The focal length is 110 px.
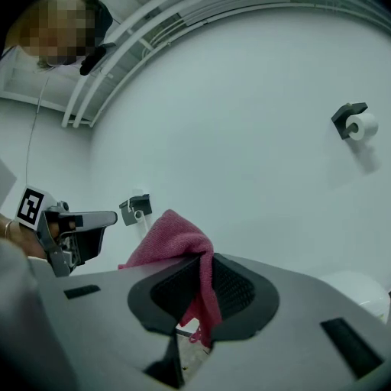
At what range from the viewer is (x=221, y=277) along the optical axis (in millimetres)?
86

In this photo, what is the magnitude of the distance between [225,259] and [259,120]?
51.2 centimetres

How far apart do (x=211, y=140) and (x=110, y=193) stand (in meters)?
0.950

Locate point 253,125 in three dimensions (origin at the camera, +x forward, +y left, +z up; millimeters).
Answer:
(388, -229, 283)

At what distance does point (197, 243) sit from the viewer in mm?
102

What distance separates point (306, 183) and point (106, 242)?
1544mm

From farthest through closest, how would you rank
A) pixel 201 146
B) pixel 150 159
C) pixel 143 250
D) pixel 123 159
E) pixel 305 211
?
pixel 123 159, pixel 150 159, pixel 201 146, pixel 305 211, pixel 143 250

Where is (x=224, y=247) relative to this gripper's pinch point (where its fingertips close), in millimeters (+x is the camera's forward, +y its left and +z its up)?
(338, -113, -159)

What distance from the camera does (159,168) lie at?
61.5cm

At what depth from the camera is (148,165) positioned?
0.662m

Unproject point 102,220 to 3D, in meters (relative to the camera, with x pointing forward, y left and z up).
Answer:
(0.175, 0.167, -0.043)

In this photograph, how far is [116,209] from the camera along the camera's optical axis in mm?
849

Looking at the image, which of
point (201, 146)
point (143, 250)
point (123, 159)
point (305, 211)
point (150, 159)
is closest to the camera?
point (143, 250)

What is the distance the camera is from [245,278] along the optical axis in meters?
0.060

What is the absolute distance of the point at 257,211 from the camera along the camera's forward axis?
0.385 meters

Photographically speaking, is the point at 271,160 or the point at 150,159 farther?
the point at 150,159

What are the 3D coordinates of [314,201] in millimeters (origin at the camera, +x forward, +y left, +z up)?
(286, -412, -19)

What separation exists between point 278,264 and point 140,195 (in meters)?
0.725

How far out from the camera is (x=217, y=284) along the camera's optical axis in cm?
9.1

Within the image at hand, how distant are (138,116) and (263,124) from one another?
0.871 meters

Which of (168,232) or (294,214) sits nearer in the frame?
(168,232)

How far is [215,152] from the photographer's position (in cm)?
46.7

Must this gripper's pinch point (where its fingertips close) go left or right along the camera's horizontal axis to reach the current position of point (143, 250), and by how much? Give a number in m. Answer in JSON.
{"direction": "left", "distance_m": 0.051}

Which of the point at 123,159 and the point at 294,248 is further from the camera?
the point at 123,159

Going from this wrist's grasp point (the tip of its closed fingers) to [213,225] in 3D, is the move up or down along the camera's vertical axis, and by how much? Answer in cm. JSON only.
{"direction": "down", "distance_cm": 6.8}

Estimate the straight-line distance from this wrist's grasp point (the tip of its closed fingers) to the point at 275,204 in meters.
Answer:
0.376

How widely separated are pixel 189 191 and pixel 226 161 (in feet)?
0.676
